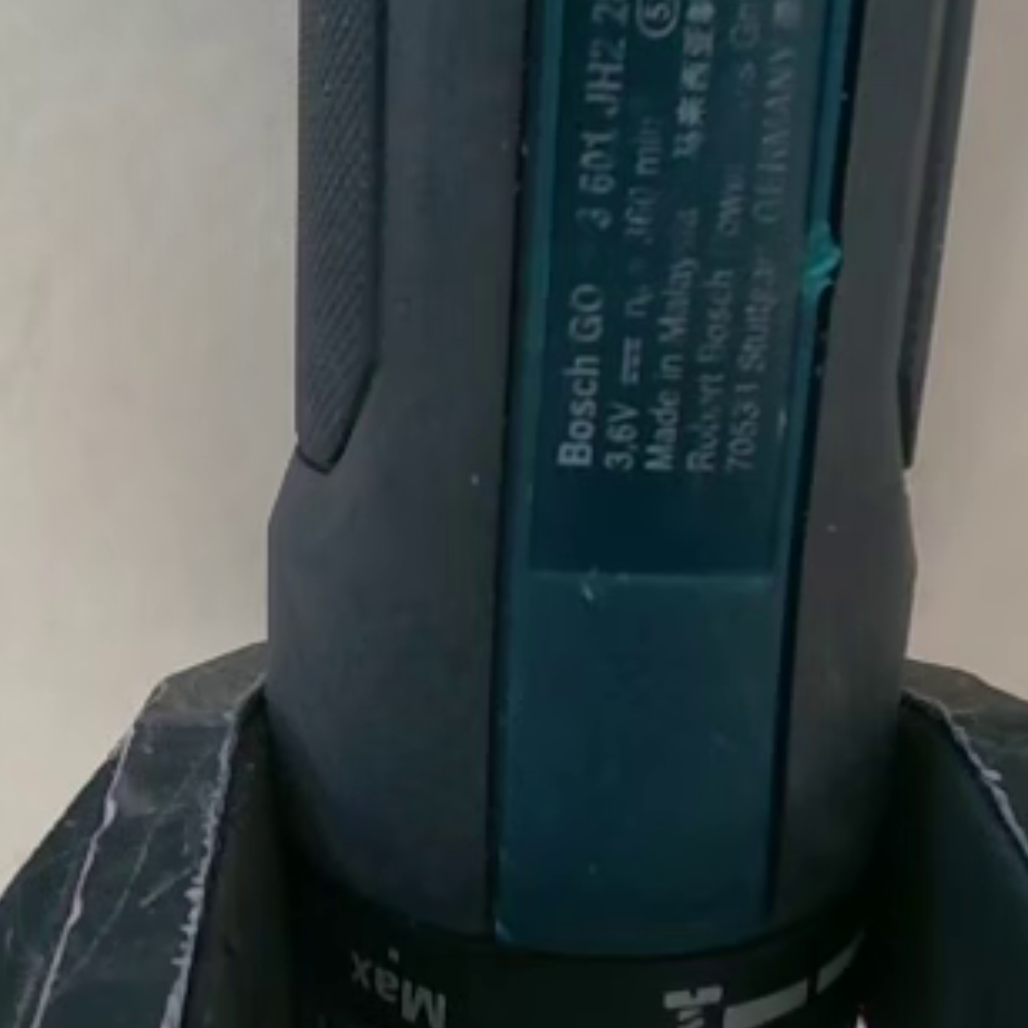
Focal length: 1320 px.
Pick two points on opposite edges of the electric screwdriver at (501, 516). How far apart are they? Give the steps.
Physical size: about 3.5 cm
Edges: (276, 507), (908, 533)
Apparent size = sqrt((908 - 276)^2 + (533 - 507)^2) = 633 px
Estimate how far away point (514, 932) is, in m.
0.072
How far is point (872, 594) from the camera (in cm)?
7.1
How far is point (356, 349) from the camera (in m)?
0.067
